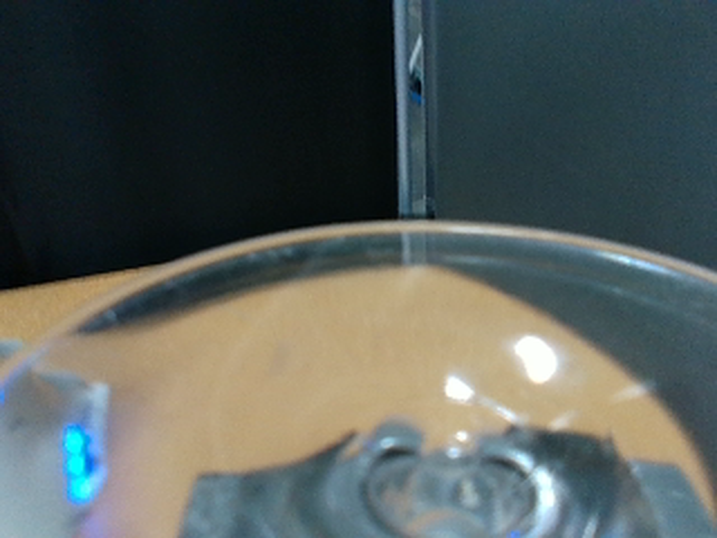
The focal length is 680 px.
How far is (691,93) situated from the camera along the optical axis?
367 millimetres

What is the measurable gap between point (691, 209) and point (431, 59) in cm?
40.0

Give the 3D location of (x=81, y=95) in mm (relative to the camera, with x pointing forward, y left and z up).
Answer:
(659, 275, 165)

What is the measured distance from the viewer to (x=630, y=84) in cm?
41.3

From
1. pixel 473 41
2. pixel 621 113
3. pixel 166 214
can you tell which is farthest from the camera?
pixel 166 214

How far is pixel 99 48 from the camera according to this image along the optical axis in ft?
2.106

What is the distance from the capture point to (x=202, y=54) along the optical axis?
2.204ft

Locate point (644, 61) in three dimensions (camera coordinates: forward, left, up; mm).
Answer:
(398, -158, 119)

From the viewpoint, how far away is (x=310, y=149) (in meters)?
0.755

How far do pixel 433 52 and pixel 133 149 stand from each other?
0.322m

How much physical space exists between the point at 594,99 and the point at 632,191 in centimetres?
6.9

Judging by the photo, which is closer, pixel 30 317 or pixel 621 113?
pixel 621 113

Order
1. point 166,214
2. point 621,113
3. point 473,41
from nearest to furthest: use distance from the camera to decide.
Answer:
point 621,113, point 473,41, point 166,214

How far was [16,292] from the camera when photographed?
0.689 meters

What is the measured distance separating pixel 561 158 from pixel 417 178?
317mm

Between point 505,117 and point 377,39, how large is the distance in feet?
0.671

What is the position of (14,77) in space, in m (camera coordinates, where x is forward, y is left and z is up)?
(0.633, 0.327, 0.175)

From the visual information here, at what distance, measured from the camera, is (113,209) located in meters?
0.725

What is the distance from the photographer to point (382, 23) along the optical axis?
70.8 cm

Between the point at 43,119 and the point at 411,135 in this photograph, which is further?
the point at 411,135

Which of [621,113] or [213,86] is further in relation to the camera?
[213,86]

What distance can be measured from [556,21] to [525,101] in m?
0.075

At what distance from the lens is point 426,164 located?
79.4 centimetres
